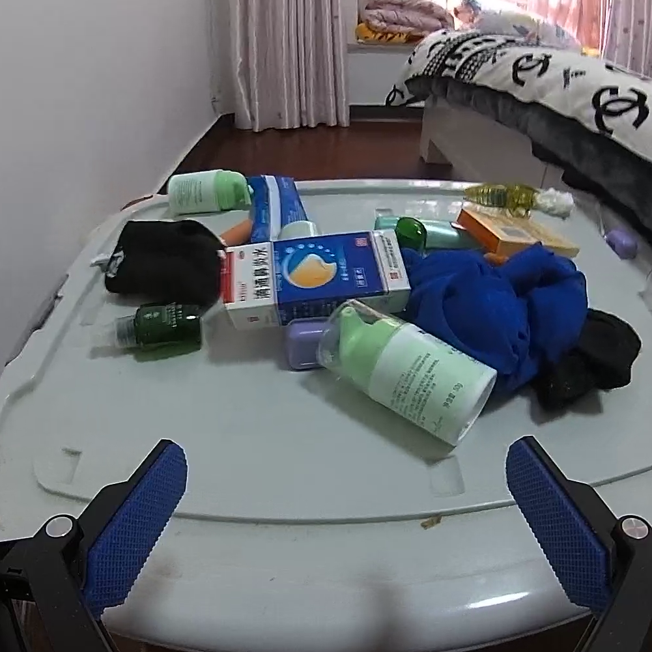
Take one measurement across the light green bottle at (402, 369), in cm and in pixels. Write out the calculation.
Actual span ~ 4.6 cm
Opposite edges: (382, 406), (424, 331)
Span in pixels = sqrt((424 - 382)**2 + (406 - 331)**2) = 86 px
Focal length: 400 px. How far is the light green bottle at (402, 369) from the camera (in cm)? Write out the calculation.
Depth = focal length * actual span / span in pixels = 400 * 4.6 / 86 = 21.4 cm
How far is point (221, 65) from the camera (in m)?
1.585
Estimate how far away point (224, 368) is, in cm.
25.6
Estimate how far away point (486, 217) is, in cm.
33.4
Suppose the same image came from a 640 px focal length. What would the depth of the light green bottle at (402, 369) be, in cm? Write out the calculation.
Depth = focal length * actual span / span in pixels = 640 * 4.6 / 86 = 34.2 cm
